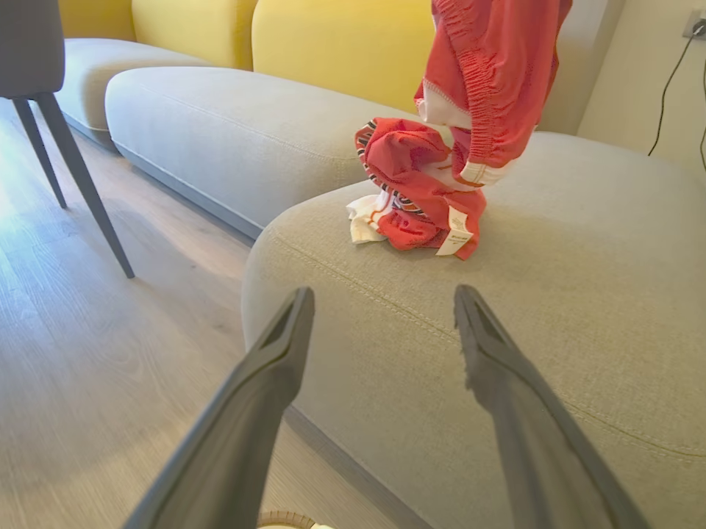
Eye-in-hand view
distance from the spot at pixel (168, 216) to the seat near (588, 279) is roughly 1116 millimeters
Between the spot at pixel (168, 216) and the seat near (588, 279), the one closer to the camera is the seat near (588, 279).
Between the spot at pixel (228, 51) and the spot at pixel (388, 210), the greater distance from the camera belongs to the spot at pixel (228, 51).
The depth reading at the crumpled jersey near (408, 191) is 346 millimeters.
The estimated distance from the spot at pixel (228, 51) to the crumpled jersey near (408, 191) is 1685 millimeters.
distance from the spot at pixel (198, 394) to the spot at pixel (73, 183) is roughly 1056 millimeters
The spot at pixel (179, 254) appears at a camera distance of 957 millimeters.
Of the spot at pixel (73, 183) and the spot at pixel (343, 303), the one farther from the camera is the spot at pixel (73, 183).
